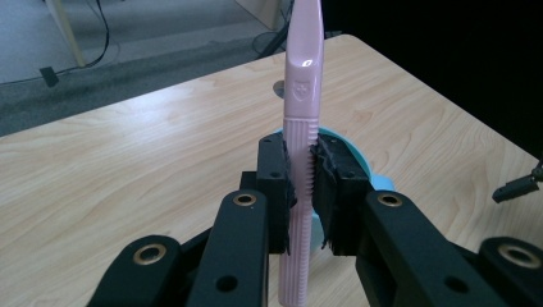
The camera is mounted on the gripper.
Tell me if the surface at (360, 95) is farther away than the surface at (446, 209).
Yes
I'd like the distance from the camera to the surface at (406, 82). Measure in inches. Tell me briefly.
Estimated at 20.4 inches.
which one is more distant the surface at (138, 55) or the surface at (153, 117)
Answer in a sentence.
The surface at (138, 55), it's more distant.
